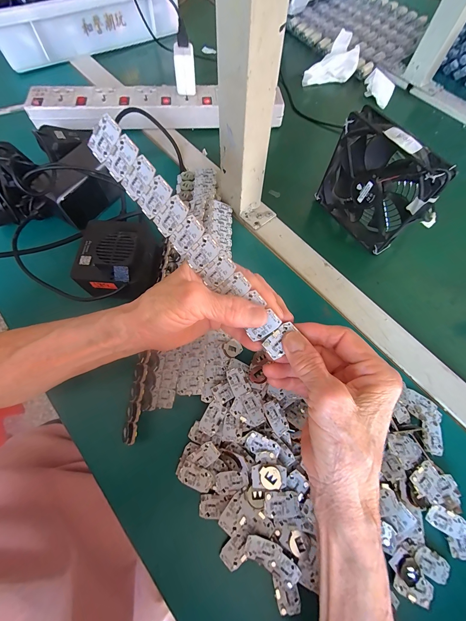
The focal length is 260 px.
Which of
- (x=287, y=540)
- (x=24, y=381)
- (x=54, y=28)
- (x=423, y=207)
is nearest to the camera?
(x=287, y=540)

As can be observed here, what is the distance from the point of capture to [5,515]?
224 millimetres

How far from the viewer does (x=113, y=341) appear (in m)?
0.211

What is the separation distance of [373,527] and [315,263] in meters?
0.257

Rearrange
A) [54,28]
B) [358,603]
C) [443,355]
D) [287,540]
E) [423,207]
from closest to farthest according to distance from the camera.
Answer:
1. [358,603]
2. [287,540]
3. [423,207]
4. [443,355]
5. [54,28]

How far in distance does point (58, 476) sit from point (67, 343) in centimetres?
19.3

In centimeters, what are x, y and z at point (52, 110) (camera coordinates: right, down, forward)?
(-26.8, -29.7, 38.5)

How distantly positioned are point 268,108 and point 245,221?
0.412 feet

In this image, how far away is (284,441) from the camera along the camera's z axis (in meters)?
0.230

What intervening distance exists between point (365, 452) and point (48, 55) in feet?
2.580

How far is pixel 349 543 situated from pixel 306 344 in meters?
0.117

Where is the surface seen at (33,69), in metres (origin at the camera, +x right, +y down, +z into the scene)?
(-0.371, -0.449, 0.483)

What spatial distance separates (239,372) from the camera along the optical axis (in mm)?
253

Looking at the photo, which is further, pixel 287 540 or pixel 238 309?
pixel 287 540

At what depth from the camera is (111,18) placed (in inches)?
18.89

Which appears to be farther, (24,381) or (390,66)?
(390,66)

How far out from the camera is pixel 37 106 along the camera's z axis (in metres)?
0.386

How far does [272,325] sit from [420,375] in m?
0.197

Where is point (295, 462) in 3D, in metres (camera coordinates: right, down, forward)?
(0.056, 0.135, 0.227)

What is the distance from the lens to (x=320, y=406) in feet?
0.508

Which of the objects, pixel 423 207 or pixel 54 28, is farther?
pixel 54 28

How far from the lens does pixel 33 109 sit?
38.3 centimetres

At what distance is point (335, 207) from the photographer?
1.169ft
